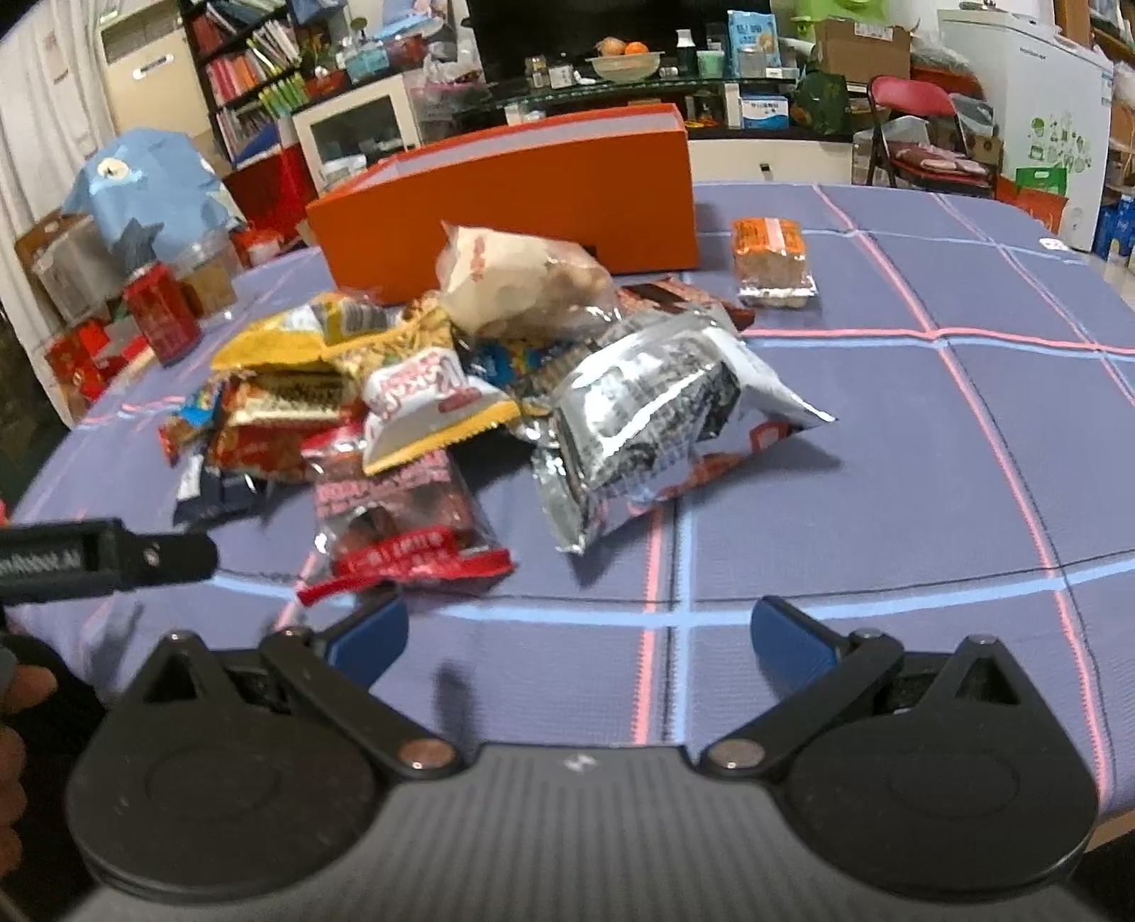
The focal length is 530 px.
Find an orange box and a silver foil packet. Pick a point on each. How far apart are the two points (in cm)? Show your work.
Orange box: at (604, 181), depth ≈ 30.1 cm
Silver foil packet: at (675, 401), depth ≈ 17.8 cm
Offset in the image plane ≈ 16.2 cm
Depth offset = 30.1 - 17.8 = 12.3 cm
Straight-line distance = √(offset in the image plane² + depth offset²) = √(16.2² + 12.3²) = 20.3 cm
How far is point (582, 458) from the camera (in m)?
0.180
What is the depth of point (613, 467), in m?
0.176
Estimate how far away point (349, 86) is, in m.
1.312
